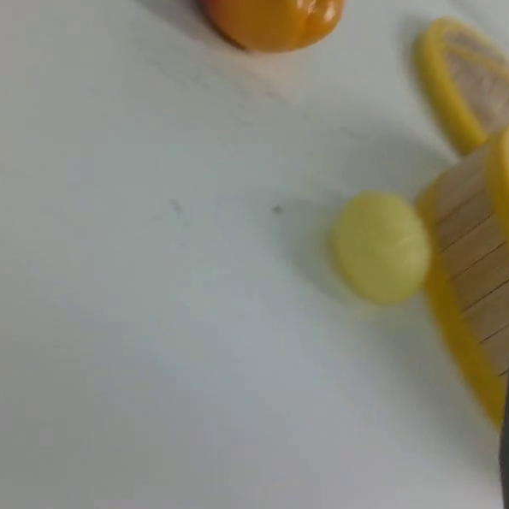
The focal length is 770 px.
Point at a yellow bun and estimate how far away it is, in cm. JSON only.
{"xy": [381, 246], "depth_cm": 34.3}
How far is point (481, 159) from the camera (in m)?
0.431
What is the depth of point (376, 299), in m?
0.357
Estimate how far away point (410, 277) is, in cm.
35.2
